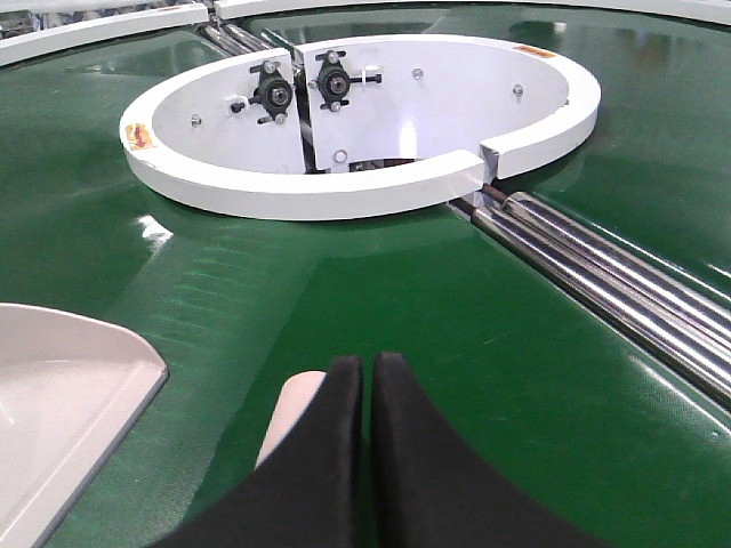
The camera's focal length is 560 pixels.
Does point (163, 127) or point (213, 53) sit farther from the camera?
point (213, 53)

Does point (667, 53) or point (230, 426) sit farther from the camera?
point (667, 53)

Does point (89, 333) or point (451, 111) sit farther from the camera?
point (451, 111)

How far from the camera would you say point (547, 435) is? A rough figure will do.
~34 cm

